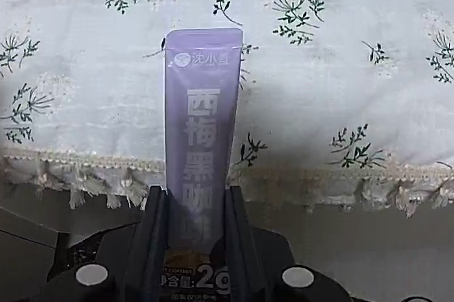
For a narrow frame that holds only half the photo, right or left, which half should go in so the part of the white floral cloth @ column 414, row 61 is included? Right
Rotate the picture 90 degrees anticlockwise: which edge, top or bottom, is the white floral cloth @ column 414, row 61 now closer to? Top
